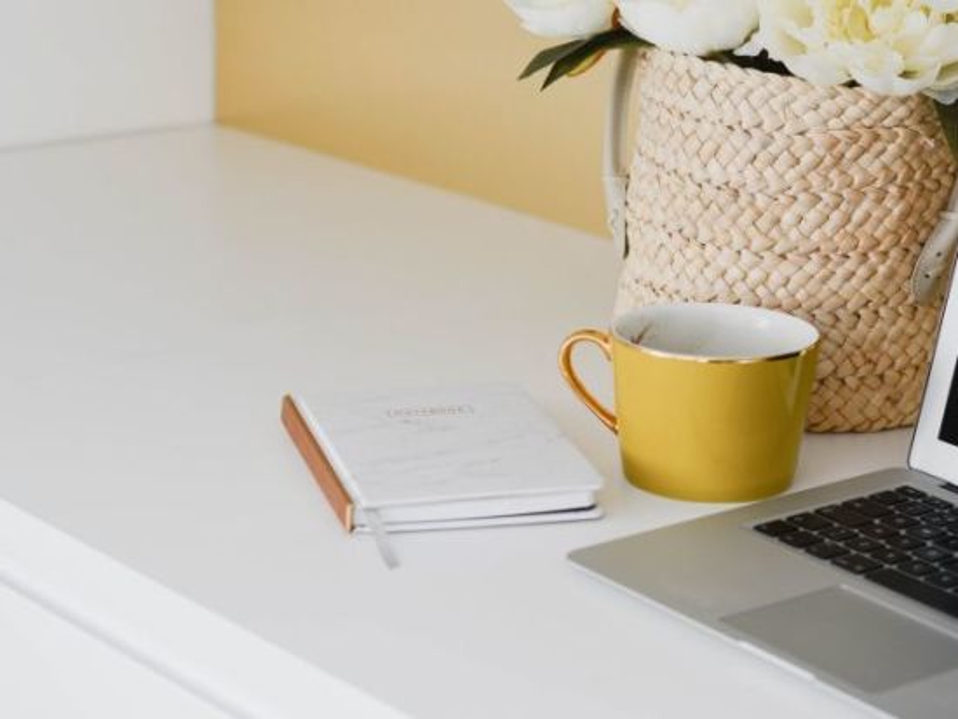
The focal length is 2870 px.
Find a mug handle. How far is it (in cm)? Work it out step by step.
Position in the image: (577, 380)
Opposite edges: (577, 331), (612, 430)
Size in the image = √((612 - 577)² + (430 - 331)²) = 105 px
Actual size ≈ 4.7 cm
Distance from the camera = focal length · actual size / size in the image = 2870 · 4.7 / 105 = 128.5 cm
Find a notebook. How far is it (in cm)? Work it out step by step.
Position in the image: (439, 458)
Opposite edges: (293, 441), (600, 479)
Size in the image = √((600 - 293)² + (479 - 441)²) = 309 px
Actual size ≈ 13.0 cm
Distance from the camera = focal length · actual size / size in the image = 2870 · 13.0 / 309 = 120.7 cm
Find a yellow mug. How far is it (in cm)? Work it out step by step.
Position in the image: (704, 397)
Opposite edges: (559, 366), (803, 418)
Size in the image = √((803 - 559)² + (418 - 366)²) = 249 px
Actual size ≈ 10.6 cm
Distance from the camera = focal length · actual size / size in the image = 2870 · 10.6 / 249 = 122.2 cm
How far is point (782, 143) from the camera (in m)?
1.254
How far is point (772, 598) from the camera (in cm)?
112.6
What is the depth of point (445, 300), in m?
1.506
